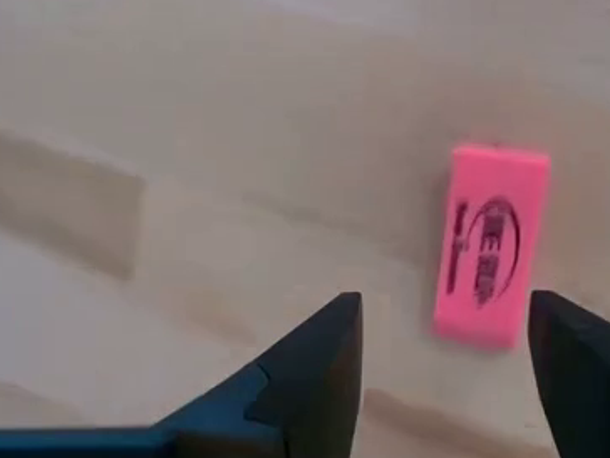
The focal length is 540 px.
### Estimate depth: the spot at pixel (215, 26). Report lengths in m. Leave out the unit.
0.130

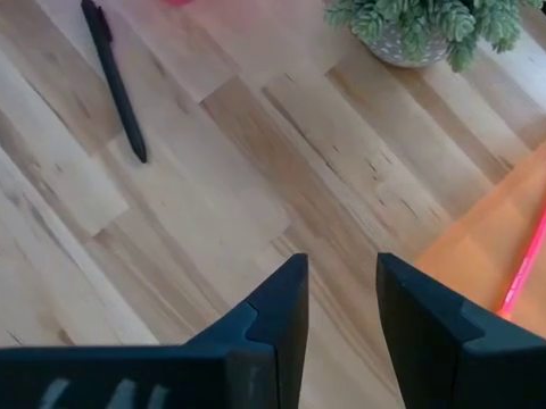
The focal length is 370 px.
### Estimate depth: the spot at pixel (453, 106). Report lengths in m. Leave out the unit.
0.284

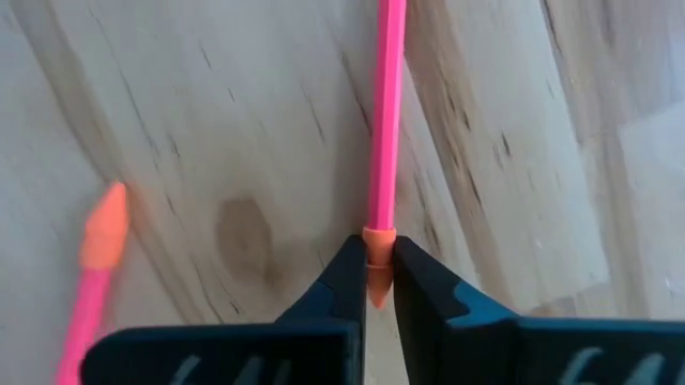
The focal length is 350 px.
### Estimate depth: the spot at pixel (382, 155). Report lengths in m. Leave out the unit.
0.098

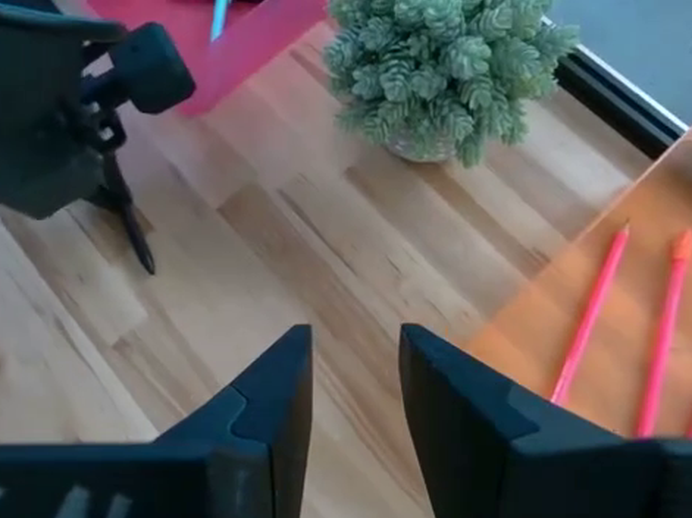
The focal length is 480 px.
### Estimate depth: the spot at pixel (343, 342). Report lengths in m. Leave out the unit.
0.339

